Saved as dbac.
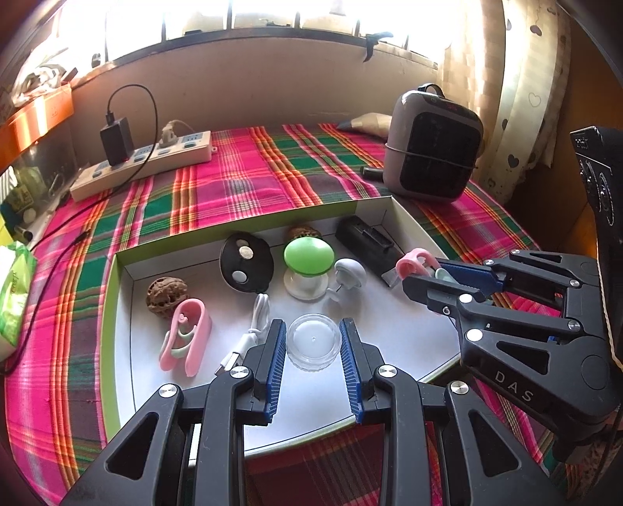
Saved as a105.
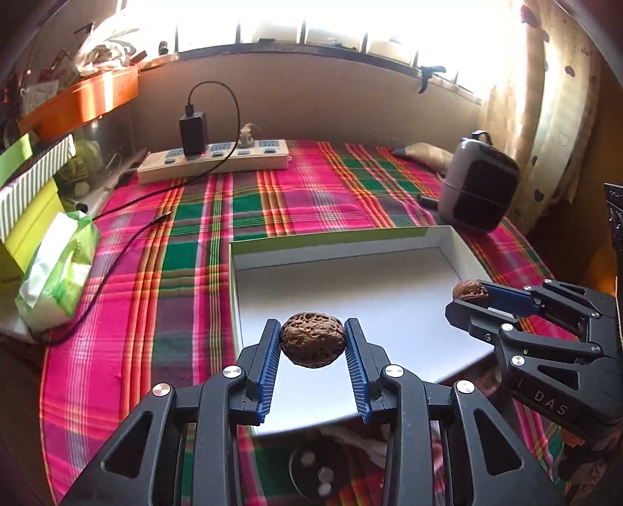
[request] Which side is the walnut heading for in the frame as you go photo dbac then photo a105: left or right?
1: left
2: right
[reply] 2
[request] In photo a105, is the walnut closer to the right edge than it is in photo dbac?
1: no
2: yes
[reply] 2
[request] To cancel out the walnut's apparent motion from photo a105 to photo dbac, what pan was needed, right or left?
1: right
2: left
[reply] 2
